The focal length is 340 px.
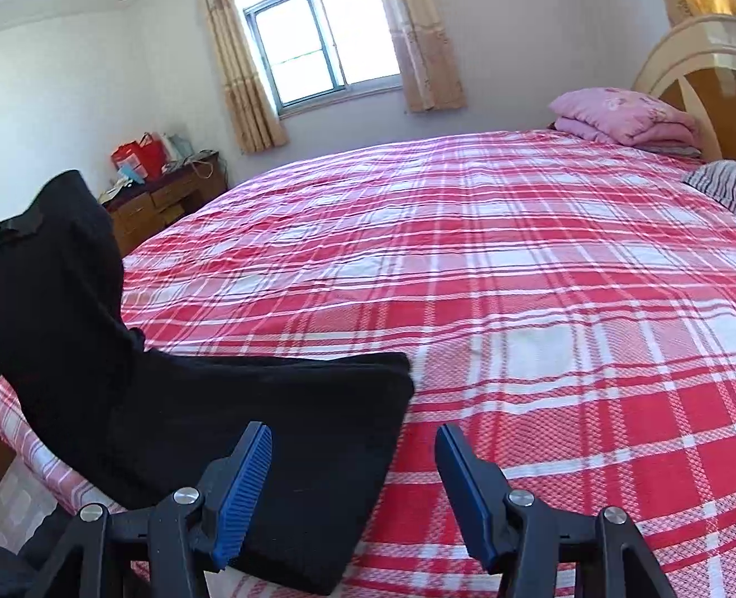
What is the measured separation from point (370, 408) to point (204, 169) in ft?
8.755

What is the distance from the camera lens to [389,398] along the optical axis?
0.617ft

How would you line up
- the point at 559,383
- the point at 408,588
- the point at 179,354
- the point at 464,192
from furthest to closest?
the point at 464,192 > the point at 179,354 > the point at 559,383 > the point at 408,588

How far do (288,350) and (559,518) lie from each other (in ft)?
0.825

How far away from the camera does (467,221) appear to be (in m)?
0.438

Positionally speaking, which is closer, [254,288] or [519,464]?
[519,464]

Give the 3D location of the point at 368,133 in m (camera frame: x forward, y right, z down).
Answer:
(2.186, 0.017, -1.158)

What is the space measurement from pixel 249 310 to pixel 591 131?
3.907 feet

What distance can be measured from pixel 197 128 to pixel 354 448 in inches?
119.18

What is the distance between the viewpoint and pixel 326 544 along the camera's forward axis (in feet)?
0.403

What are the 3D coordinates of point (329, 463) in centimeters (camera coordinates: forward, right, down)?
(16.1, -1.9, 8.4)

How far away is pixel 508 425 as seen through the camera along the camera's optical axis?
159 mm

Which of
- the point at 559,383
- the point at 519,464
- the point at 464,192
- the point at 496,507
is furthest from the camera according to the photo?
the point at 464,192

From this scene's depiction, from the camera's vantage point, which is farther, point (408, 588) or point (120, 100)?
point (120, 100)

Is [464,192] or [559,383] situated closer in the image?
[559,383]

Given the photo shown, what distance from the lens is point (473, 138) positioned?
115.2cm

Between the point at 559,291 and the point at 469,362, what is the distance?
110mm

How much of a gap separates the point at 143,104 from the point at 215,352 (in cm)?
317.3

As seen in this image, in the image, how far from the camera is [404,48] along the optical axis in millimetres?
1709

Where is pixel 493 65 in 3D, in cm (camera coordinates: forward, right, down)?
(169.0, 80.3, -150.3)

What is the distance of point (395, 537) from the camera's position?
0.127m

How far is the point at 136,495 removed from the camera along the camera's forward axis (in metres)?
0.173

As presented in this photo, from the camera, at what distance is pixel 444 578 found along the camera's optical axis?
0.100m
